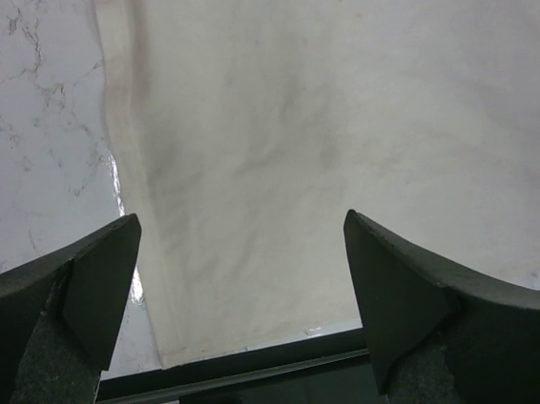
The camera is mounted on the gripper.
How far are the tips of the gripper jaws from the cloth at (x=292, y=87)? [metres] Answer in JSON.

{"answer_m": 0.181}

